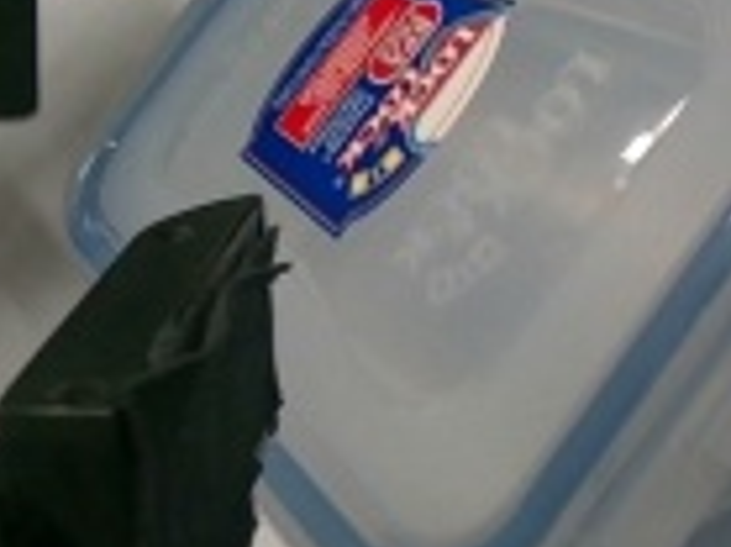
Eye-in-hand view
Estimate the camera's range to the spot at <349, 207>.
Answer: It's 14.9 centimeters away.
Estimate the camera's range to the spot at <433, 86>.
Answer: It's 14.8 centimeters away.
Estimate the camera's range to the spot at <370, 265>.
Answer: It's 14.2 centimeters away.
Estimate the camera's range to the spot at <228, 102>.
Answer: It's 17.7 centimeters away.
Estimate the camera's range to the spot at <202, 128>.
Answer: It's 17.9 centimeters away.
